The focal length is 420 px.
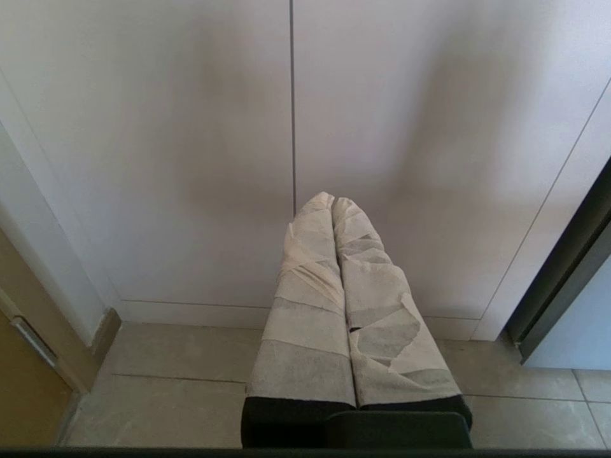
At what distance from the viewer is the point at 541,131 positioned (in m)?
0.69

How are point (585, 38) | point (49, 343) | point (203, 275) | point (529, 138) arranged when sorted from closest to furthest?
1. point (585, 38)
2. point (529, 138)
3. point (49, 343)
4. point (203, 275)

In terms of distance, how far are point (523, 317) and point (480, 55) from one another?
0.71 meters

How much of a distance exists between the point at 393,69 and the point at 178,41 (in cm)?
31.2

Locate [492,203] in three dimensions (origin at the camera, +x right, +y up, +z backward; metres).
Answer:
(0.345, 0.048, -0.795)

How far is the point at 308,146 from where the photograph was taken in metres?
0.72

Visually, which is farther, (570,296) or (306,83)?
(570,296)

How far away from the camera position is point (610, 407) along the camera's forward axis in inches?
39.86

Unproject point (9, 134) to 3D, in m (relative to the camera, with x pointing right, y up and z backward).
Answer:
(-0.505, 0.161, -0.702)

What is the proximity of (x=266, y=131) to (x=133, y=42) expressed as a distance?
0.23m

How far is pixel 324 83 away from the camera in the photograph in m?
0.64

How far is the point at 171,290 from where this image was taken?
1.01 m

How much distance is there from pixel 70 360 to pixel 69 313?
0.10 m

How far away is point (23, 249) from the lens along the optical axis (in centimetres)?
74.1

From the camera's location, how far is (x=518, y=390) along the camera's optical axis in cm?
103.5

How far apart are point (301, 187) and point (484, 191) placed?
33.3 cm

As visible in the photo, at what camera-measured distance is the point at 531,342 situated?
1.01m

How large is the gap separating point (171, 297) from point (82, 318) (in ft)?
0.66

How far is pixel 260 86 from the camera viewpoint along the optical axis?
0.65m

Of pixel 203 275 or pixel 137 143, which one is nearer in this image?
pixel 137 143

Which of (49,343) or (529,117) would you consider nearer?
(529,117)

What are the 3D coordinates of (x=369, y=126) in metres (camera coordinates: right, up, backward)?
(0.101, 0.167, -0.688)

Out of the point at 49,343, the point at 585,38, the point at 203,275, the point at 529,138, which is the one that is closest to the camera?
the point at 585,38
